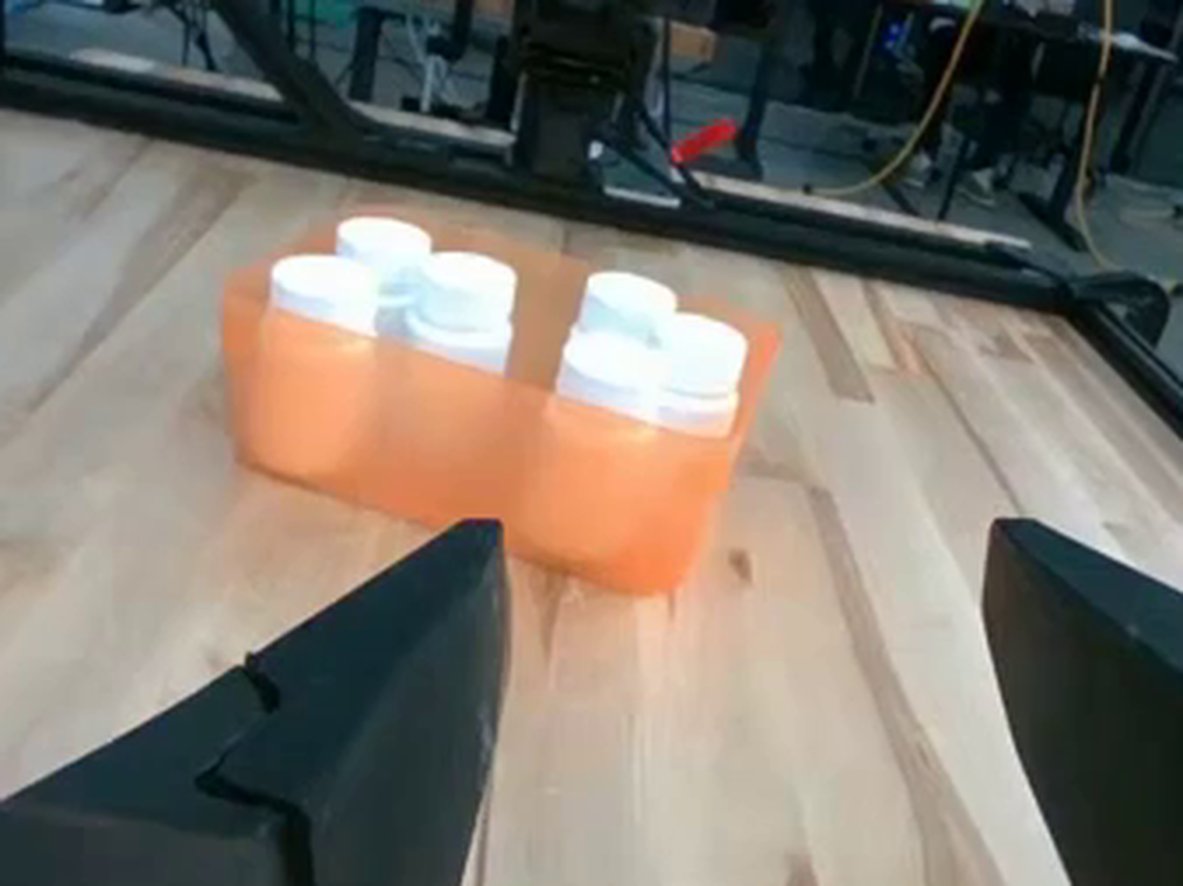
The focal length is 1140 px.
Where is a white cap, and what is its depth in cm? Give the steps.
Location: (316, 285)
Edge pixels: (270, 276), (375, 302)
Size in pixels = sqrt((375 - 270)**2 + (302 - 276)**2) = 108 px
Actual size ~ 3.5 cm
Distance = focal length * actual size / size in pixels = 1140 * 3.5 / 108 = 36.9 cm
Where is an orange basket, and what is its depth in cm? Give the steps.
Location: (442, 443)
Edge pixels: (224, 299), (732, 468)
Size in pixels = sqrt((732 - 224)**2 + (468 - 299)**2) = 535 px
Actual size ~ 17.7 cm
Distance = focal length * actual size / size in pixels = 1140 * 17.7 / 535 = 37.7 cm
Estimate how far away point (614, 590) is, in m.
0.389
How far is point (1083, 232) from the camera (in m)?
4.383
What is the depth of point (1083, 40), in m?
3.919
